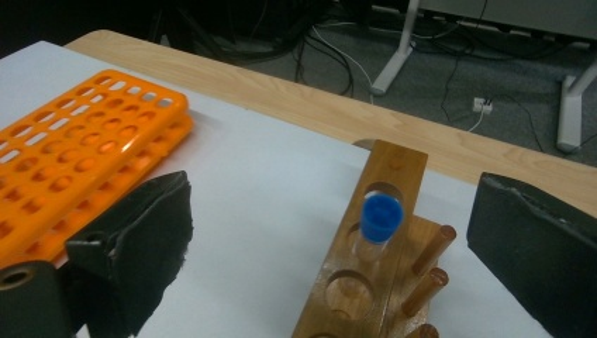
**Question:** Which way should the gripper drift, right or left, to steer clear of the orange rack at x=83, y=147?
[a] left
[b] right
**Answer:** b

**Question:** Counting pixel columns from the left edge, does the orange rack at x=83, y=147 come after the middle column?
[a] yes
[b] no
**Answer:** b

